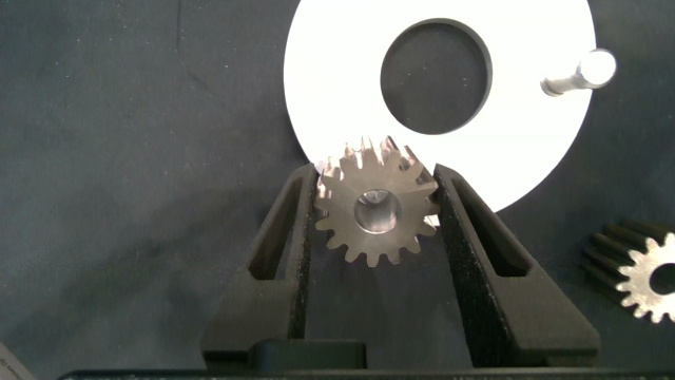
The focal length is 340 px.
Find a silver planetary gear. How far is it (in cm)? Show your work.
Position in the image: (375, 211)
Edge pixels: (374, 146), (379, 257)
Size in pixels = √((379 - 374)² + (257 - 146)²) = 111 px
Physical size ≈ 3.7 cm
Depth = focal length · physical size / size in pixels = 340 · 3.7 / 111 = 11.3 cm
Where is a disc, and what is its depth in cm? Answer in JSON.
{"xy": [338, 63], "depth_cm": 15.5}
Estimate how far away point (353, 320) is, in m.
0.188
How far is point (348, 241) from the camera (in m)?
0.115
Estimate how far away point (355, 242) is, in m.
0.115
